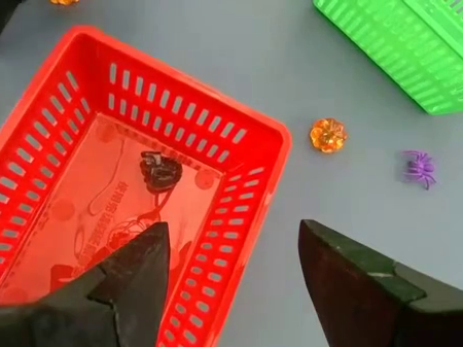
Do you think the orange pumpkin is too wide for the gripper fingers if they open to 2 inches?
no
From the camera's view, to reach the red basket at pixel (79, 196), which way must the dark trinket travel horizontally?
left
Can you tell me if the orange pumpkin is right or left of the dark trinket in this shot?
right
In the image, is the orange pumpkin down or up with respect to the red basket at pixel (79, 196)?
up
